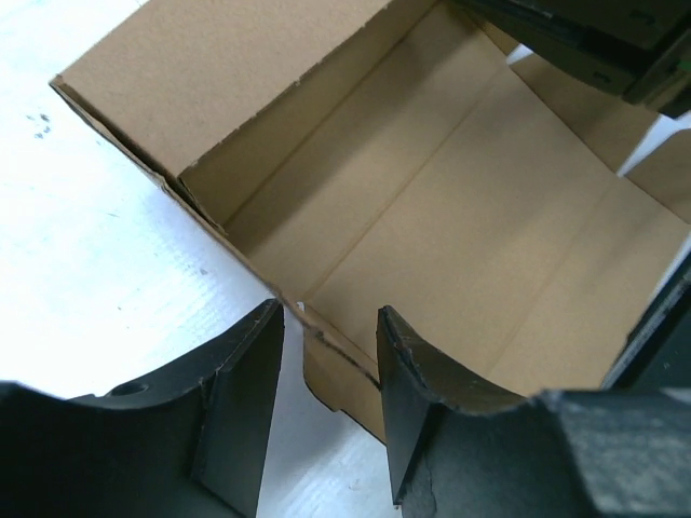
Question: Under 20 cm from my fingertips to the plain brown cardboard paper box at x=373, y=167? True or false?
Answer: true

